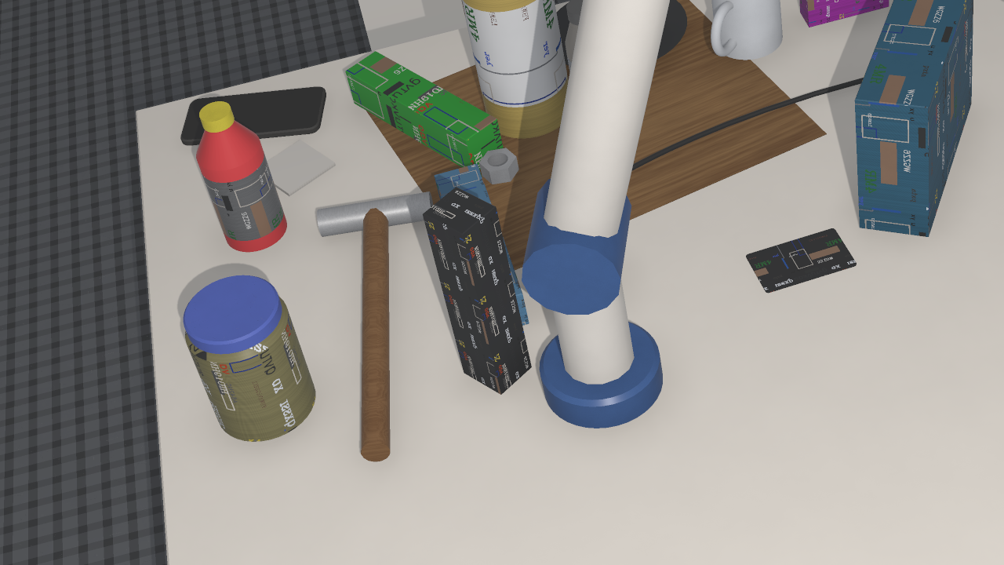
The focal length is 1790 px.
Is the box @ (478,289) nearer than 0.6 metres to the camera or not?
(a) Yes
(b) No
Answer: (b)
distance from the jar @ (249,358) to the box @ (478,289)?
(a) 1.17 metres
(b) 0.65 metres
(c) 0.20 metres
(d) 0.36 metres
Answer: (c)
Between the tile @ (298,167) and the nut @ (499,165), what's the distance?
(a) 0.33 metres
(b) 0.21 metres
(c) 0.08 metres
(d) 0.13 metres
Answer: (b)
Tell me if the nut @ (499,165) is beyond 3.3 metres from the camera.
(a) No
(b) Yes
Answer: (a)
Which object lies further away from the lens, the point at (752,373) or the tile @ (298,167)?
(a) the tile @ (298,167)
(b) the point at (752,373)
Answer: (a)
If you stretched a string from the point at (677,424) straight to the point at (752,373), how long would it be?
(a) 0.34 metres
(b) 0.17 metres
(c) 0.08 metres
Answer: (c)
